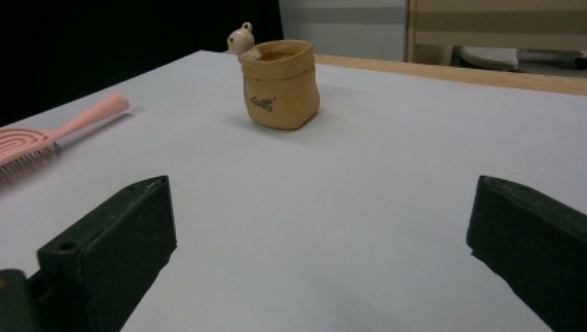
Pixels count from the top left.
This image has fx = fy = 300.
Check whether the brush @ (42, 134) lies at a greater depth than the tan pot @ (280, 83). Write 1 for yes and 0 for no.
1
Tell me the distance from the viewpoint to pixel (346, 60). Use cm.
52.7 cm
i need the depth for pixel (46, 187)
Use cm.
31.4 cm
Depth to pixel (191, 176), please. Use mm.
287 mm
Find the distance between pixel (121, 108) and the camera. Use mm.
433 mm
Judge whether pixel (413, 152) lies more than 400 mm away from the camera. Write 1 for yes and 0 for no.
0
